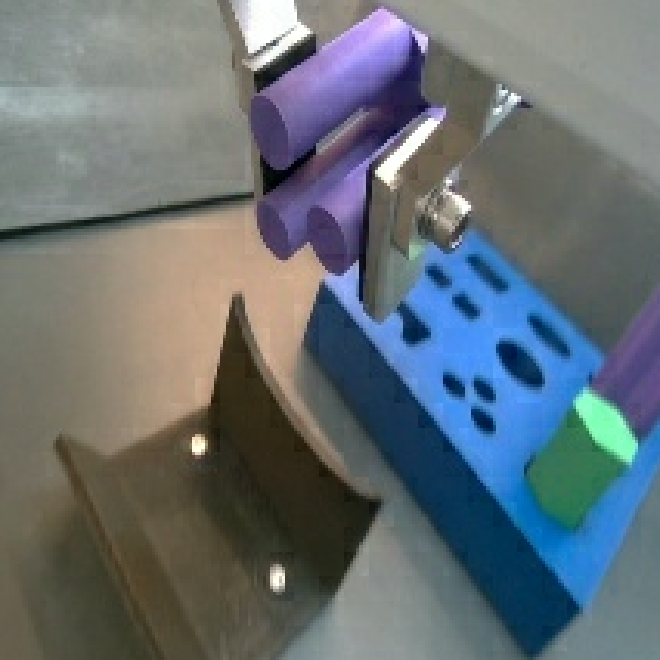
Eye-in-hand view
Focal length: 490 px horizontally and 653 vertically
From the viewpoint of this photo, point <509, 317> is 44 centimetres away.
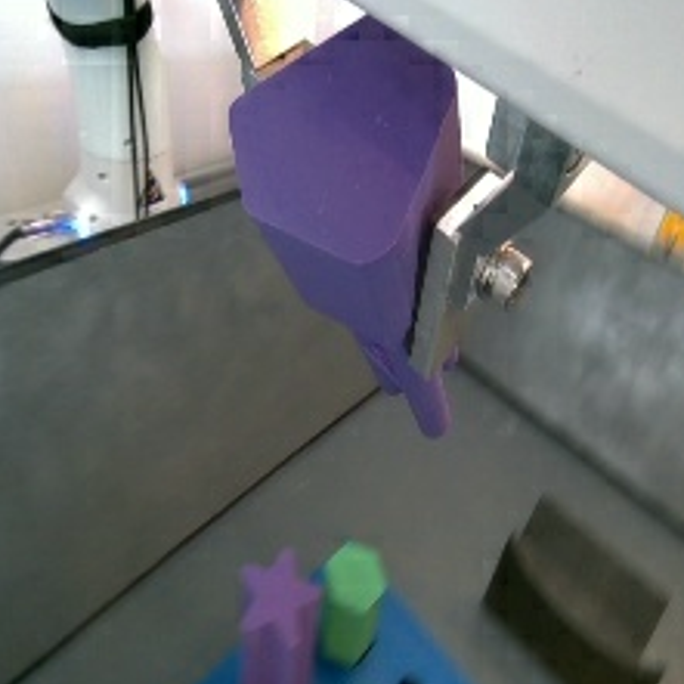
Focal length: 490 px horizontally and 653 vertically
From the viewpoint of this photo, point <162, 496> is 42 centimetres away.
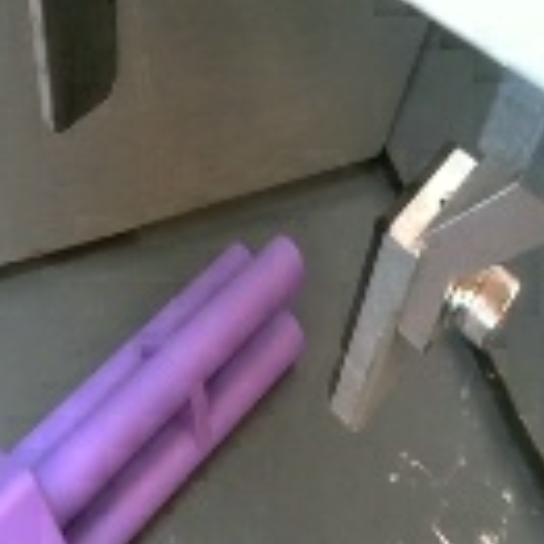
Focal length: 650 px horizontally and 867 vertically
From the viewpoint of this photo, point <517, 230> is 11 centimetres away.
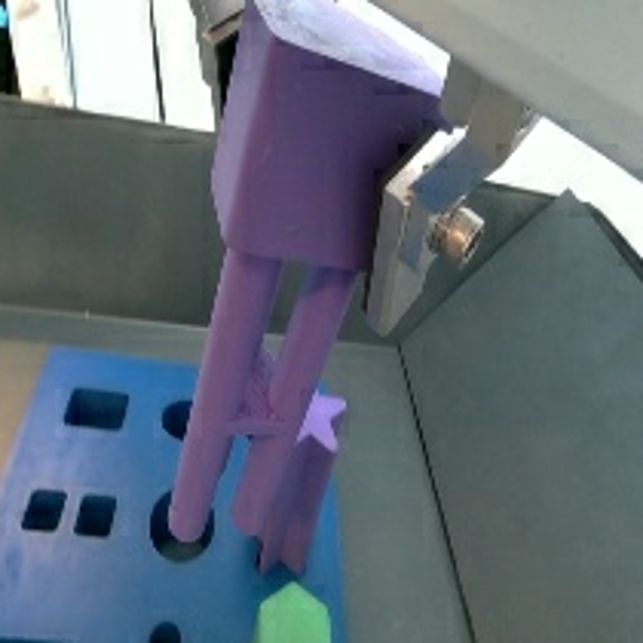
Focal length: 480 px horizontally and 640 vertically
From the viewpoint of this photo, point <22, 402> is 40 centimetres away.
